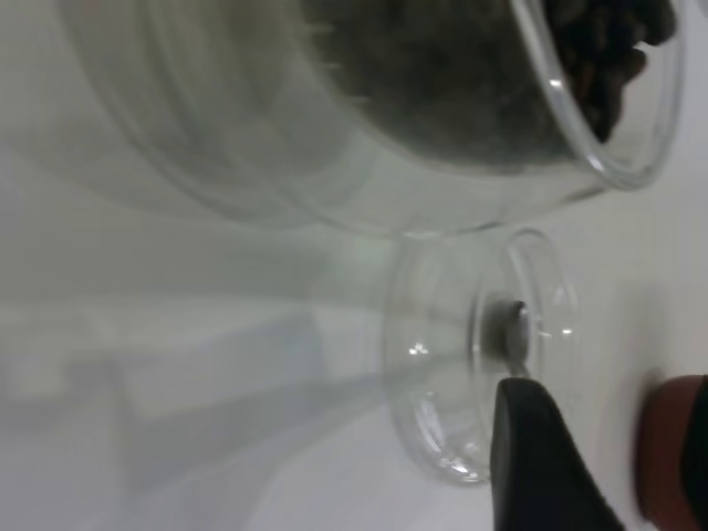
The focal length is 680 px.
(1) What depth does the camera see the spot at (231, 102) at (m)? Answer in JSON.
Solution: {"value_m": 0.148}
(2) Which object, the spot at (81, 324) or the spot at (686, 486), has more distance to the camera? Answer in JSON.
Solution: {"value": "spot at (686, 486)"}
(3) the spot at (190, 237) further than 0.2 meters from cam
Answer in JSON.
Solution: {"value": false}
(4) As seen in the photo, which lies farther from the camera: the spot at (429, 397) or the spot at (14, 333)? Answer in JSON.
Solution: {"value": "spot at (429, 397)"}
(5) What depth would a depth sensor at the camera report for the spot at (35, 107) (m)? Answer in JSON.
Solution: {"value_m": 0.115}
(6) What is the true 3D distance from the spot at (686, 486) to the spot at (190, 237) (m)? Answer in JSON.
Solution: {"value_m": 0.302}
